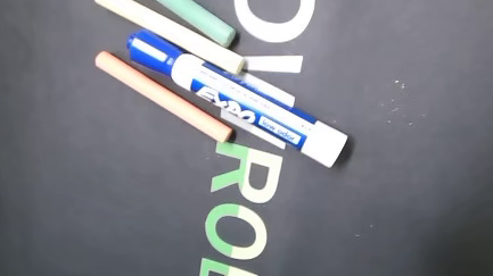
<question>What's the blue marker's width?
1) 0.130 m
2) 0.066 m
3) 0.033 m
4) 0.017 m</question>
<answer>4</answer>
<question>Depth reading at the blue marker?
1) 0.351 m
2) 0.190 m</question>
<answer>2</answer>
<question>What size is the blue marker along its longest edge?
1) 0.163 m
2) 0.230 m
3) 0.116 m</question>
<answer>3</answer>
